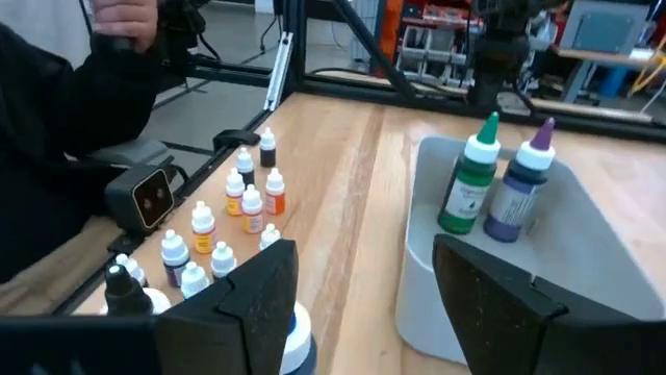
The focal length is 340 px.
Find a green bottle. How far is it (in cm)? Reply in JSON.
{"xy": [475, 168], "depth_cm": 29.4}
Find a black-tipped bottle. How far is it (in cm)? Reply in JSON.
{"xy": [128, 300], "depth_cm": 12.3}
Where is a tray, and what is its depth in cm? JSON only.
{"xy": [569, 249], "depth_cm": 26.9}
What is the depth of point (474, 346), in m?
0.082
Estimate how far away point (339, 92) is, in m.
0.648
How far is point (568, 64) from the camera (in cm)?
211.9
